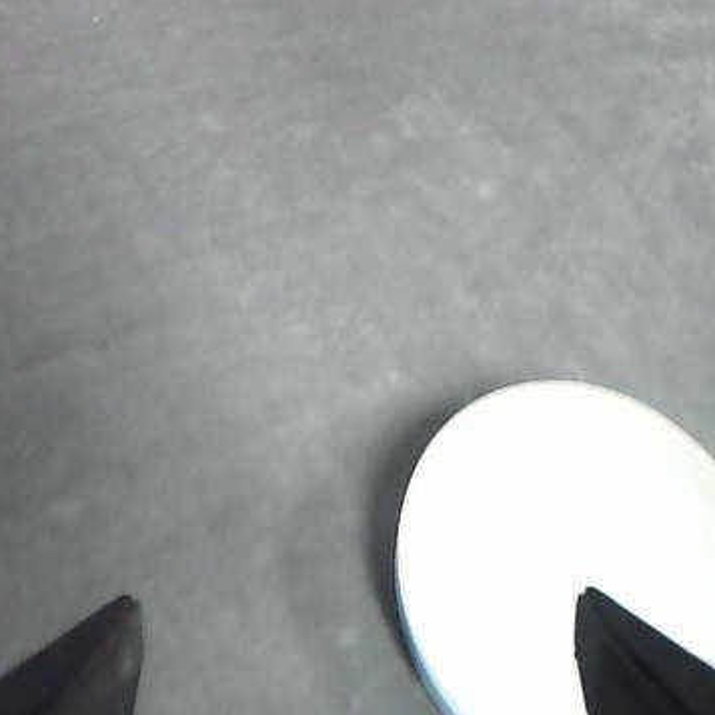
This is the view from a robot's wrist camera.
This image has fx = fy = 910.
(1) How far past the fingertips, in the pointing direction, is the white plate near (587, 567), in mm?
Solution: 310 millimeters or so.
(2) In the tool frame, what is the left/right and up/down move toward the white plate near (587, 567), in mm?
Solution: Move the gripper 117 millimeters right and 178 millimeters down.
